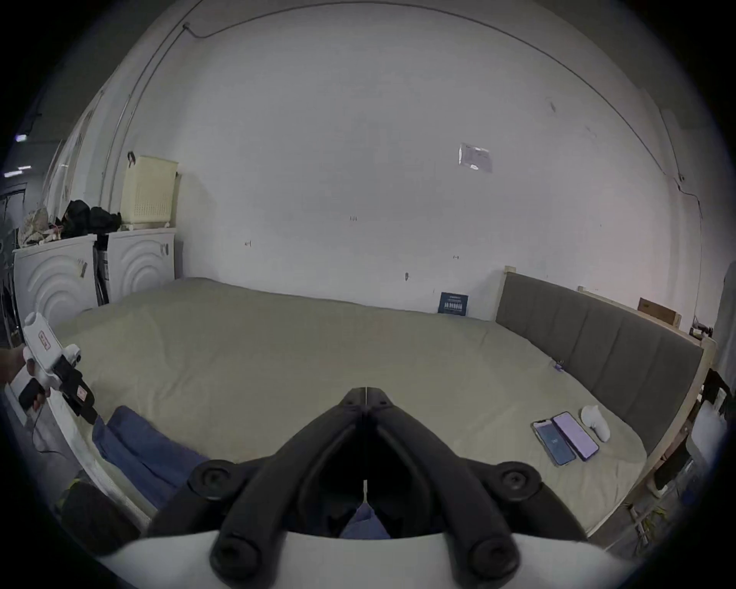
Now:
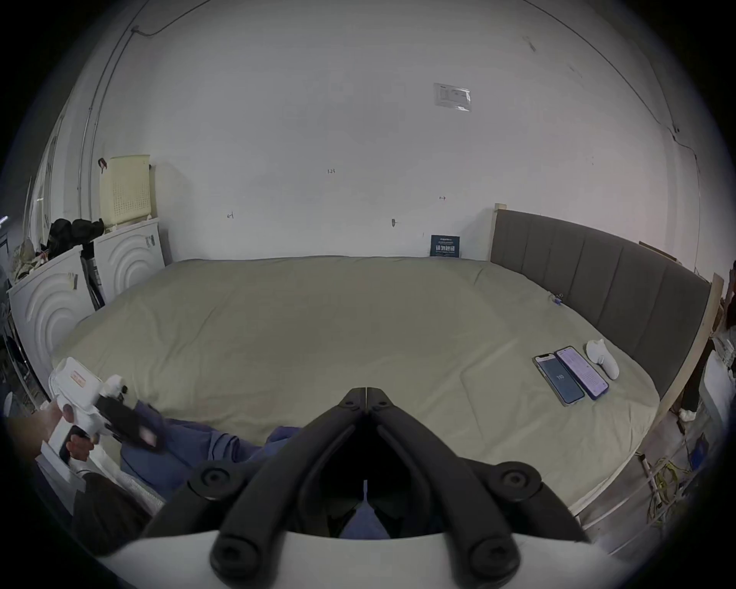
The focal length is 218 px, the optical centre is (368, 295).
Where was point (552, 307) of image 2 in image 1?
[552, 373]
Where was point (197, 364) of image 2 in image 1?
[206, 398]
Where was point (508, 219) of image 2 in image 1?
[517, 282]
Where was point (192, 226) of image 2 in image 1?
[208, 244]
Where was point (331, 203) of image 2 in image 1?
[348, 249]
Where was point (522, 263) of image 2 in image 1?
[527, 327]
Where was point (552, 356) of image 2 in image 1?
[549, 421]
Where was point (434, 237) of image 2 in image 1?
[443, 294]
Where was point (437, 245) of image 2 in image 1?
[446, 303]
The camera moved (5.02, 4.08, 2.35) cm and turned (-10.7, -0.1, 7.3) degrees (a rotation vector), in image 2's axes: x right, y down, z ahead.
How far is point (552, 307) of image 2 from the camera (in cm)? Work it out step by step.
In image 1: (552, 373)
Lens distortion: too large to triangulate
Estimated depth ≈ 54.1 cm
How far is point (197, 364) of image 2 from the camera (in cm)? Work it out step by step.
In image 1: (206, 398)
Lens distortion: too large to triangulate
Estimated depth ≈ 35.3 cm
